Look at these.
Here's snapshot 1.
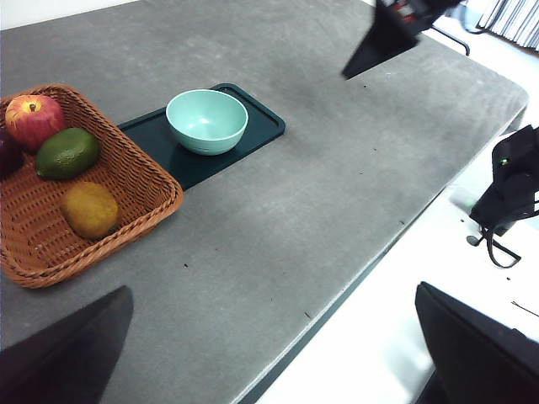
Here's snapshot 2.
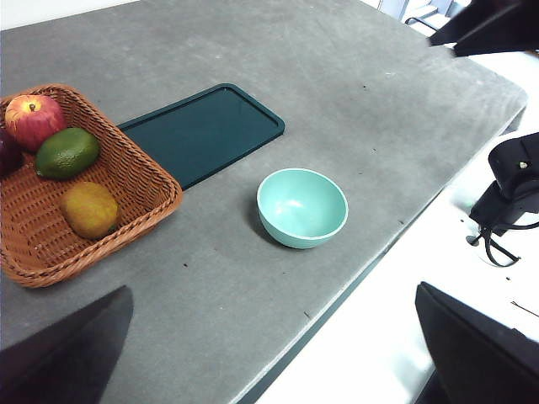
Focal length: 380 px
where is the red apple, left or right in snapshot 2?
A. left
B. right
A. left
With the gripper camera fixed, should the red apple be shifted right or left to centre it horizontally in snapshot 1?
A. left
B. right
B. right
